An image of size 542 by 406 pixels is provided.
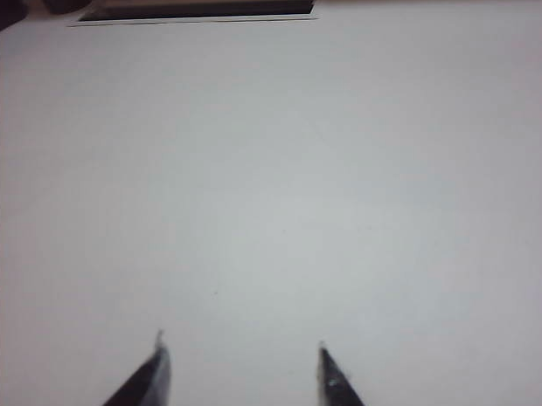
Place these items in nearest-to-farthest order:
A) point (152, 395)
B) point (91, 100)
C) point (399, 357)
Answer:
point (152, 395)
point (399, 357)
point (91, 100)

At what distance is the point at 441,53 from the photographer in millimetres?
419

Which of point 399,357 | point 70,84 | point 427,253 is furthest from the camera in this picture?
point 70,84

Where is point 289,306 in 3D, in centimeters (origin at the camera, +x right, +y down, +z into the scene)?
(1.1, 6.1, 23.7)

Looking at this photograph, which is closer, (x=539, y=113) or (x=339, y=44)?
(x=539, y=113)

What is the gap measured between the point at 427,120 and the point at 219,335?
250 mm

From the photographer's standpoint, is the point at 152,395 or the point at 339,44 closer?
the point at 152,395

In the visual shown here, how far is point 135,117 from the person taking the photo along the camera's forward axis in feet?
1.336

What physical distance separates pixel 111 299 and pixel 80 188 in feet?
0.412

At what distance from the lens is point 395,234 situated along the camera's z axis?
0.865 feet

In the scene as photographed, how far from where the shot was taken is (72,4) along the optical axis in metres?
0.670

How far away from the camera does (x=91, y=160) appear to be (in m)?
0.366

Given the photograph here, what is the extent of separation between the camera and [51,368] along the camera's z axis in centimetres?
22.9

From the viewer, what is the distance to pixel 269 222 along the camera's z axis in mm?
285

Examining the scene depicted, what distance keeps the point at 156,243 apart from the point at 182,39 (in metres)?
0.346

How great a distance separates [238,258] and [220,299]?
3.2 centimetres

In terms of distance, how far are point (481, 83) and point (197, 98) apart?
0.279 meters

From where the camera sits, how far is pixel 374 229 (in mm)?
269

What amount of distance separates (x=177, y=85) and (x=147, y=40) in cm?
14.5

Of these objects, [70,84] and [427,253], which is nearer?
[427,253]

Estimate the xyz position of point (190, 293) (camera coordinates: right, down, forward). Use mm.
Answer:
(-51, 57, 252)

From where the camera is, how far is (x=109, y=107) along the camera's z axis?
16.85 inches

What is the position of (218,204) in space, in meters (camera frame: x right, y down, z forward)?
(-0.040, 0.001, 0.304)
